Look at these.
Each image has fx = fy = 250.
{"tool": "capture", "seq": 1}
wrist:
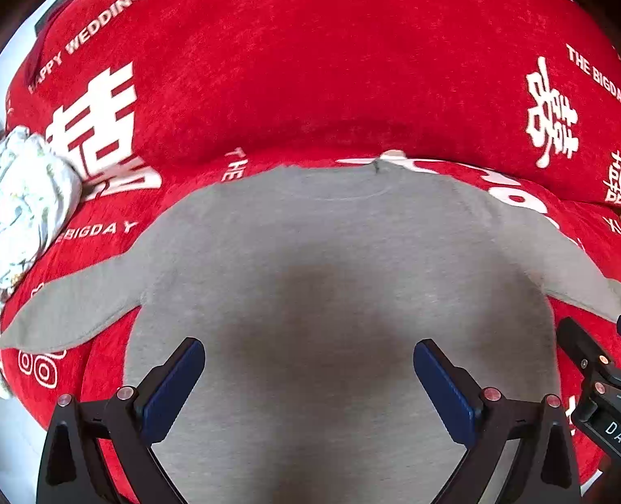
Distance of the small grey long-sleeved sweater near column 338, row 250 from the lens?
Approx. 0.233 meters.
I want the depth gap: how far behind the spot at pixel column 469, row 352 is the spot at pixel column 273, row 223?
Approx. 0.106 meters.
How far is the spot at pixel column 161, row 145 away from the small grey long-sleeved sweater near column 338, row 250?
Approx. 0.336 meters.
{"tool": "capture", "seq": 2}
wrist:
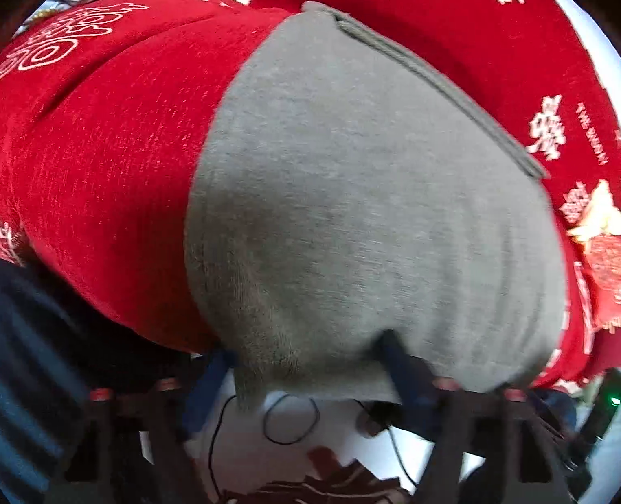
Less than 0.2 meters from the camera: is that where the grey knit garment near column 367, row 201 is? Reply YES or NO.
YES.
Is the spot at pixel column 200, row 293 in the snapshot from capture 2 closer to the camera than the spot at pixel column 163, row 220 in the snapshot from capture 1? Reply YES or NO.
YES.
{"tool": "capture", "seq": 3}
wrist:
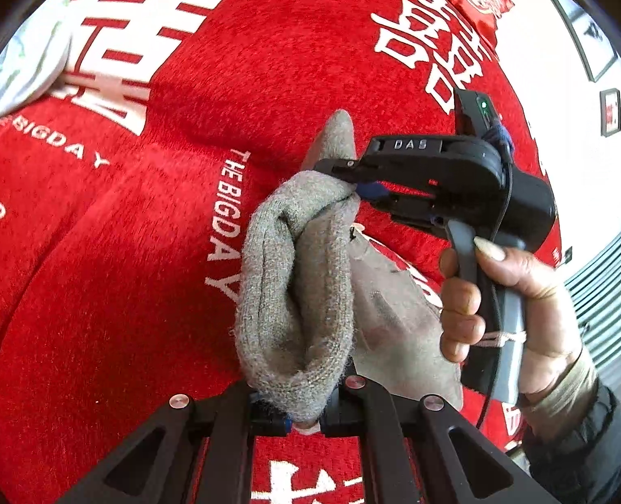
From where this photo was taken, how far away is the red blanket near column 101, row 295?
Approx. 0.132 meters.
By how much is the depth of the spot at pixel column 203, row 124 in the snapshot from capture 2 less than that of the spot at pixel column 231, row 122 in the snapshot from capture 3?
0.220 meters.
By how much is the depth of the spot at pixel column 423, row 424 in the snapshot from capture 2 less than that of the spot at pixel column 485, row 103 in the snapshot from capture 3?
0.063 meters.
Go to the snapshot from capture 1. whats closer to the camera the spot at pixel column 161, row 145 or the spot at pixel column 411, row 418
The spot at pixel column 411, row 418.
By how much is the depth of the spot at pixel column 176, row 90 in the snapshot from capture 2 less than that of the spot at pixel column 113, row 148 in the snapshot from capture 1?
0.255 meters.
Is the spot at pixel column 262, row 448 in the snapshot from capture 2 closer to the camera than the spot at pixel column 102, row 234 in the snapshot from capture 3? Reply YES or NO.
NO.
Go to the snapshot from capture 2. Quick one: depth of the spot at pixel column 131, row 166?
Approx. 0.075 meters.
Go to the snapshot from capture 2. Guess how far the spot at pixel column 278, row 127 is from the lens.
Approx. 0.095 meters.
